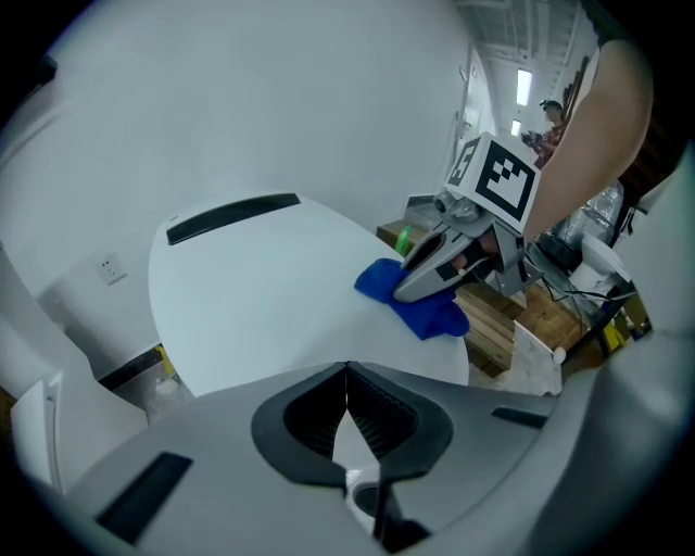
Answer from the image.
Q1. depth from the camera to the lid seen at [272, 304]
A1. I'd say 184 millimetres.

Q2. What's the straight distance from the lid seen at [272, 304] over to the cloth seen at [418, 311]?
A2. They're about 176 millimetres apart.

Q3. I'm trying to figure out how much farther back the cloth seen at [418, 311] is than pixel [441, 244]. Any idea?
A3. It's 30 millimetres deeper.

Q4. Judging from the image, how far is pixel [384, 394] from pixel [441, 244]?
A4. Straight line: 152 millimetres.

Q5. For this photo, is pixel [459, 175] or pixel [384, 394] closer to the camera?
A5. Going with pixel [384, 394].

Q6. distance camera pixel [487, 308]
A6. That's 721 millimetres.

